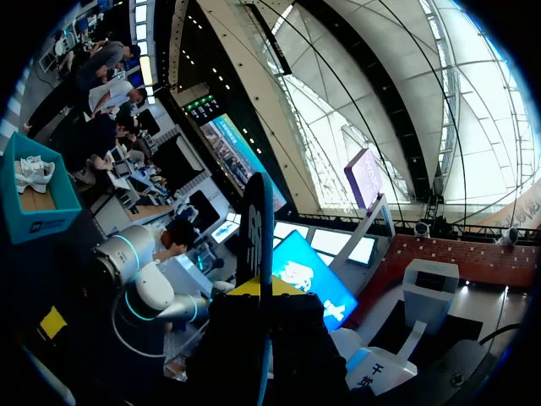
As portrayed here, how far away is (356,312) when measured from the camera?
1796 millimetres

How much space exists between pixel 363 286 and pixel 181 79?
843.3cm

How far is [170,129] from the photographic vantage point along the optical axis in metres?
5.389

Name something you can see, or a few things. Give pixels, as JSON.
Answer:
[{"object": "insole", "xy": [258, 229]}]

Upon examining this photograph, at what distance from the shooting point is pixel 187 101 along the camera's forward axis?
543.4cm

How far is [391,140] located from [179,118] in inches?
270.00

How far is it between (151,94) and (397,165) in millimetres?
8478

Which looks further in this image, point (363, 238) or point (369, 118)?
point (369, 118)

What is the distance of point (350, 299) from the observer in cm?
143.6

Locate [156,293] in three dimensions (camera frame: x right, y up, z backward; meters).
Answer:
(-0.231, -0.178, -0.284)

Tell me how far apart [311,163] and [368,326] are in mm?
4823

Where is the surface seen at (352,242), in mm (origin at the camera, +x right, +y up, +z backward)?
(1025, -426, -1983)

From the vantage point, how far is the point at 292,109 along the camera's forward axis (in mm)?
4814

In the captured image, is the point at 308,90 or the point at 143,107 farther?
the point at 143,107

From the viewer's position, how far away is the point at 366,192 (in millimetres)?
2020

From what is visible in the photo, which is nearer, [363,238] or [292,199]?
[363,238]

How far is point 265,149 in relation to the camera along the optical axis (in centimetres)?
593.2

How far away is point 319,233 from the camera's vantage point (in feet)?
12.159
